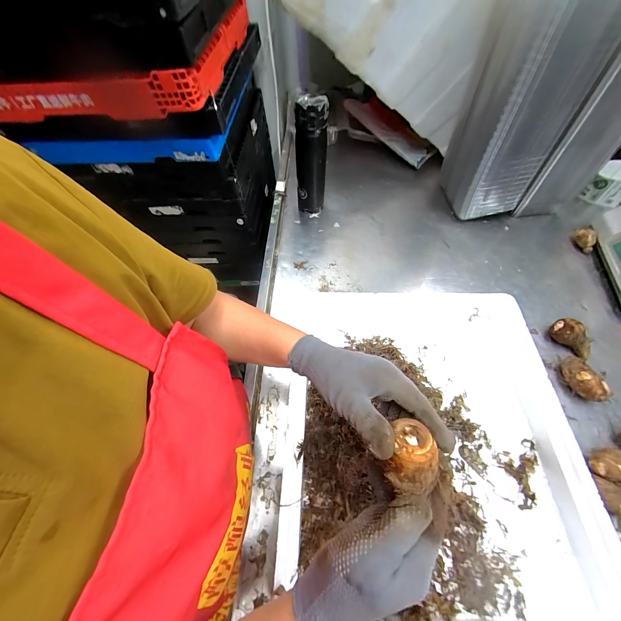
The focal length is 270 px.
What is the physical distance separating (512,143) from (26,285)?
688 mm

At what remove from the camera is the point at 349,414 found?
0.242 metres

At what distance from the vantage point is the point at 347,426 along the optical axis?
0.368m

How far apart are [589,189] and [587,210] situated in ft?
0.173

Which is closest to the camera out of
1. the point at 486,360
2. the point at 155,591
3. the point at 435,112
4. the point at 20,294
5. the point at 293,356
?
the point at 20,294

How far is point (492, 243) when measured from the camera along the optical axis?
61.9cm

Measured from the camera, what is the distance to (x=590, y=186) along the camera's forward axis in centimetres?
65.5

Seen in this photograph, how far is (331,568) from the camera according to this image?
20.3cm

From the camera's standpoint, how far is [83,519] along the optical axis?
0.137 m

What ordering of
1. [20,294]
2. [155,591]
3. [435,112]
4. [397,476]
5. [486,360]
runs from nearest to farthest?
[20,294]
[155,591]
[397,476]
[486,360]
[435,112]

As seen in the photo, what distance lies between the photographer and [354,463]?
0.353 m

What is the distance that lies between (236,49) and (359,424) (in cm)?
67.6

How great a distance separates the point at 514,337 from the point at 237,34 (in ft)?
2.443

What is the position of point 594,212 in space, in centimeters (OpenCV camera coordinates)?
(72.0, -24.9, 67.6)

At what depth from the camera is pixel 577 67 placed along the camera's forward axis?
395mm

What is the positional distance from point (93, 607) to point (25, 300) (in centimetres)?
15.0

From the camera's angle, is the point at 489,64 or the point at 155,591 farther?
the point at 489,64

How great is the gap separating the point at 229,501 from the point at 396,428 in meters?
0.150

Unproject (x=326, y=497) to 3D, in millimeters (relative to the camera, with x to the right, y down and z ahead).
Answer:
(22, 250, 358)

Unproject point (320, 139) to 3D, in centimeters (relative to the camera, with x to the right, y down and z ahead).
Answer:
(1.9, -34.3, 53.4)

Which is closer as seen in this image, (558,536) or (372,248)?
(558,536)

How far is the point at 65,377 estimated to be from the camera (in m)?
0.139

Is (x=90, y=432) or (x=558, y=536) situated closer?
(x=90, y=432)
